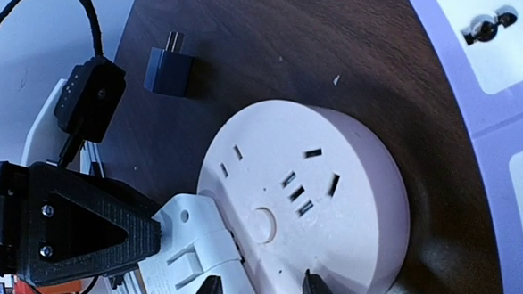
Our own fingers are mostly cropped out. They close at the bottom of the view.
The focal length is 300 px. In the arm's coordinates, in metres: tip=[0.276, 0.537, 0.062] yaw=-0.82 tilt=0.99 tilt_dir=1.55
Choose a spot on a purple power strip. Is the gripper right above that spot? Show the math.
Purple power strip: at (502, 120)
Spot straight below the gripper: (291, 280)
Gap right in the image: about 0.073 m
Gap up in the image: about 0.046 m
Image right, in the arm's axes = (cos(yaw), sin(yaw)) = (cos(-0.82), sin(-0.82)) = (0.682, -0.731)
Image up, in the arm's axes = (-sin(yaw), cos(yaw)) = (0.731, 0.682)
Move = gap right * image right + gap up * image up = 0.073 * (0.682, -0.731) + 0.046 * (0.731, 0.682) = (0.083, -0.022) m
Target = tip + move = (0.276, 0.537) + (0.083, -0.022) = (0.359, 0.515) m
Distance to move = sqrt(0.083^2 + (-0.022)^2) = 0.086 m
Lined up (within 0.02 m)? 0.086 >= 0.02, so no
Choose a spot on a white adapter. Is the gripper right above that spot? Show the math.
White adapter: at (305, 187)
Spot straight below the gripper: (291, 280)
Gap right in the image: about 0.008 m
Gap up in the image: about 0.035 m
Image right, in the arm's axes = (cos(yaw), sin(yaw)) = (cos(-0.82), sin(-0.82)) = (0.682, -0.731)
Image up, in the arm's axes = (-sin(yaw), cos(yaw)) = (0.731, 0.682)
Move = gap right * image right + gap up * image up = 0.008 * (0.682, -0.731) + 0.035 * (0.731, 0.682) = (0.031, 0.018) m
Target = tip + move = (0.276, 0.537) + (0.031, 0.018) = (0.307, 0.555) m
Distance to move = sqrt(0.031^2 + 0.018^2) = 0.036 m
Lined up (within 0.02 m)? 0.036 >= 0.02, so no
